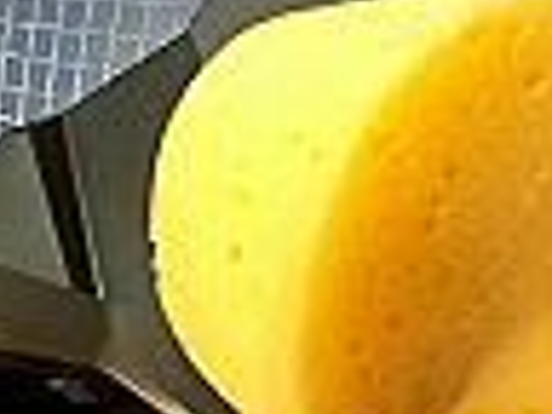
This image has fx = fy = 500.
**Along the viewing direction, how far away is point [129, 255]? (in m) Digits only.**
0.454

**Would you say point [163, 8] sits under 0.35 meters away from the camera?**
No

**Along the viewing direction, how far away is point [140, 2]? (in m) Digits only.**
0.732

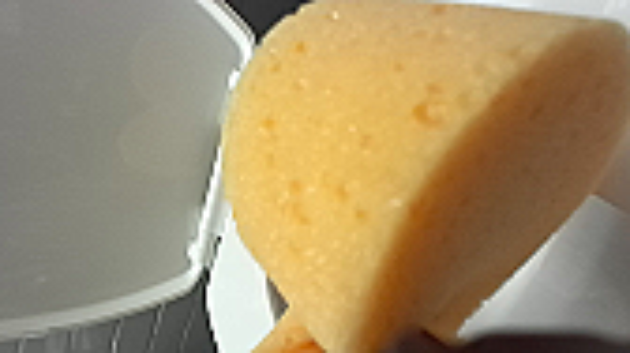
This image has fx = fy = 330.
**Along the viewing direction, how far away is the pale lid located at [95, 140]? (in m) Digits only.**
0.302

**Would you say point [136, 257] sits under 0.2 meters away from the camera?**
No

**Along the viewing direction, how far away is point [114, 88]? (in m) Digits only.**
0.297

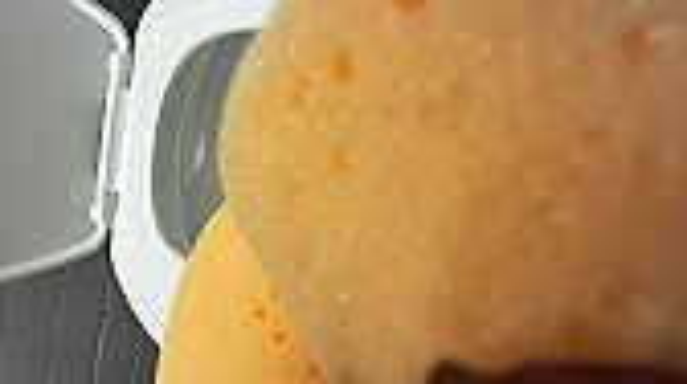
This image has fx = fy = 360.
**Along the viewing direction, how far away is point [22, 288]? (in m) Digits only.**
0.717

**Would you say point [71, 361] sits under 2 meters away from the camera?**
Yes

**Along the viewing direction, how far away is point [104, 145]? (in m) Digits only.**
0.448

